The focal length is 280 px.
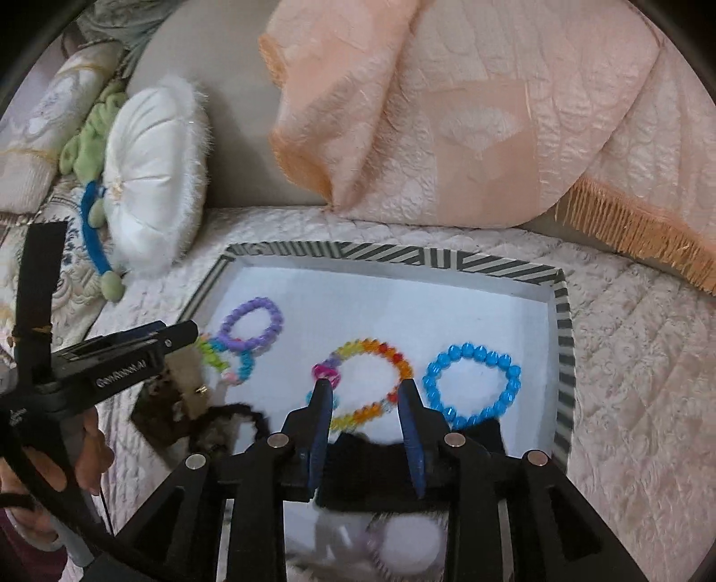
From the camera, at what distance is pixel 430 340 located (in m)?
0.195

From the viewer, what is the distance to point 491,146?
176 mm

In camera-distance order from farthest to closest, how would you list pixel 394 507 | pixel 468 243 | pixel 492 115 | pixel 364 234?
pixel 364 234
pixel 468 243
pixel 492 115
pixel 394 507

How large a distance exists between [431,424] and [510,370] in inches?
4.09

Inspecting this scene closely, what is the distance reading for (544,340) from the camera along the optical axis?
168 millimetres

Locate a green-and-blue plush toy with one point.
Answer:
(96, 215)

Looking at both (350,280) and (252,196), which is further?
(252,196)

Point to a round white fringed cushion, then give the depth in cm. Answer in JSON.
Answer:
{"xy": [157, 179], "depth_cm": 28.1}

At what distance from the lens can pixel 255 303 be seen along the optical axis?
0.849 ft

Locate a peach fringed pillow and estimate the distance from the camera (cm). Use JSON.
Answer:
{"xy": [448, 112], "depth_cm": 18.1}

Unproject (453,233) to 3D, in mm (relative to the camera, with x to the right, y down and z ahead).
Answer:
(93, -85, 258)

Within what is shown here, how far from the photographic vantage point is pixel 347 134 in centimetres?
22.9

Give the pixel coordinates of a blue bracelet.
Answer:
(472, 387)

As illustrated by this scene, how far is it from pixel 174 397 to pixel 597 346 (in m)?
0.356

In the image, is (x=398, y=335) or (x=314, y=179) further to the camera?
(x=314, y=179)

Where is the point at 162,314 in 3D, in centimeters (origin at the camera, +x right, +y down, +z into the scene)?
(-28.3, -0.4, 32.4)

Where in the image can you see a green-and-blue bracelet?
(224,358)

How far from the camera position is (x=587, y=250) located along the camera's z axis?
0.200 m

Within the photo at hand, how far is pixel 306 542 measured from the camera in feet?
0.442

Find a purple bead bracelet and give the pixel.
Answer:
(253, 325)

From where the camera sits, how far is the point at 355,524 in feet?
0.447

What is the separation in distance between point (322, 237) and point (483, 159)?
0.196m

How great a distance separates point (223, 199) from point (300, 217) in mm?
226
